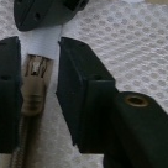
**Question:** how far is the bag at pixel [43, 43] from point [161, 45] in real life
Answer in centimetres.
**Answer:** 5.1

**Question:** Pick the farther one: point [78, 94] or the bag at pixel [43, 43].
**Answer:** bag at pixel [43, 43]

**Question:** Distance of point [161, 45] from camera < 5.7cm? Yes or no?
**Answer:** No

